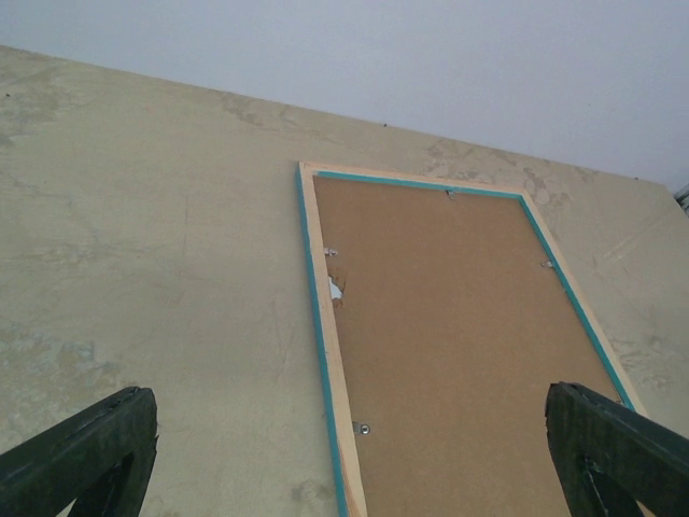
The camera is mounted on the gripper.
larger camera distance pixel (558, 410) or pixel (631, 402)	pixel (631, 402)
pixel (536, 235) distance from lens	22.3 inches
pixel (598, 19) camera depth	20.6 inches
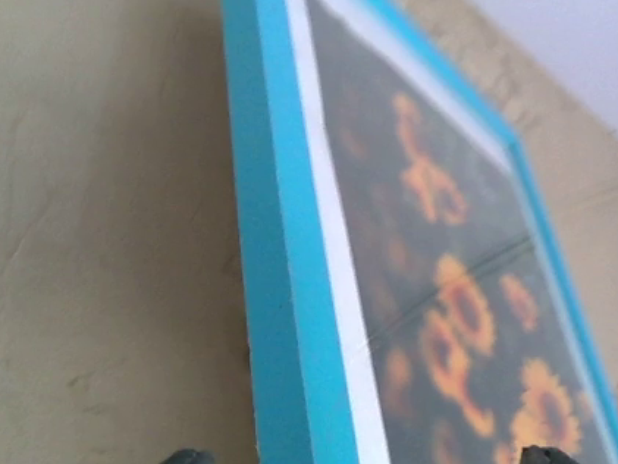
larger camera distance pixel (248, 215) or pixel (138, 363)	pixel (138, 363)
pixel (298, 47) distance from lens	9.1 inches
pixel (304, 46) camera depth	9.3 inches
